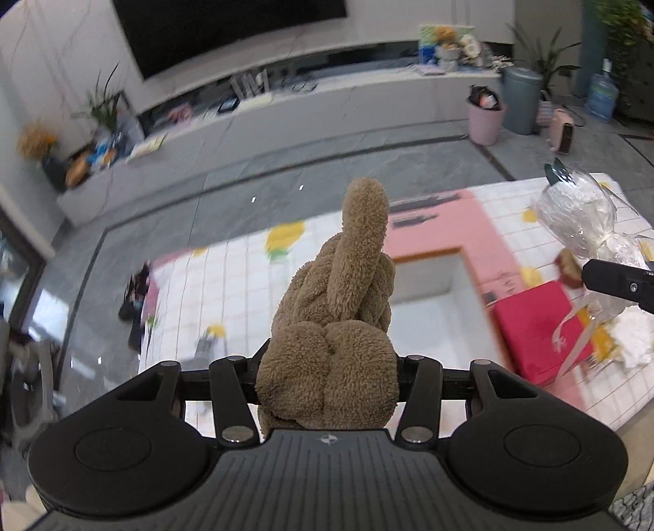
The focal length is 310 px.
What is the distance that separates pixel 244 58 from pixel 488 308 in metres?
1.757

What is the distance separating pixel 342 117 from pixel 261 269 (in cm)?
130.2

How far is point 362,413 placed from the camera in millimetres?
92

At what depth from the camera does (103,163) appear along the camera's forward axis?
1.471 meters

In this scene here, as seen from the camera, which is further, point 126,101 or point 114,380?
point 126,101

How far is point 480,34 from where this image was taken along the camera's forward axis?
1.303 meters

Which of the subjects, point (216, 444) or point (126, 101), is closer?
point (216, 444)

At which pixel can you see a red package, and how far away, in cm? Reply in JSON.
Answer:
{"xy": [536, 327], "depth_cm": 28.4}

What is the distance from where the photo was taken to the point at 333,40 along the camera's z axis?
135.1 centimetres

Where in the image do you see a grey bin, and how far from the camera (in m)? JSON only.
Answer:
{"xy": [521, 100], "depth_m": 1.256}

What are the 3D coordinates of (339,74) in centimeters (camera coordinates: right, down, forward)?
(6.2, -115.1, 149.5)

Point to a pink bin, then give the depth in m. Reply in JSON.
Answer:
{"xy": [487, 123], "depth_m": 1.233}

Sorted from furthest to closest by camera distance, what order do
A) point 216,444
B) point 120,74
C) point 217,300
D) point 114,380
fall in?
point 120,74 > point 114,380 > point 217,300 > point 216,444

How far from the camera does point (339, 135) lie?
1596 mm

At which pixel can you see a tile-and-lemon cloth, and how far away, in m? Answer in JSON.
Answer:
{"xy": [229, 278], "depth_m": 0.538}

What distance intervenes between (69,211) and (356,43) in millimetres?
2271

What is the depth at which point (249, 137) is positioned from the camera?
152.9cm

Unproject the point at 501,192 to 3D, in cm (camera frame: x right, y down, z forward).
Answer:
(37.5, -17.6, 57.2)

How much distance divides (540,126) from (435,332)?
182.4cm

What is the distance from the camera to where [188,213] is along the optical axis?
1438 mm

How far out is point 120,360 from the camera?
1.007m

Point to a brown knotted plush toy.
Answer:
[339, 319]
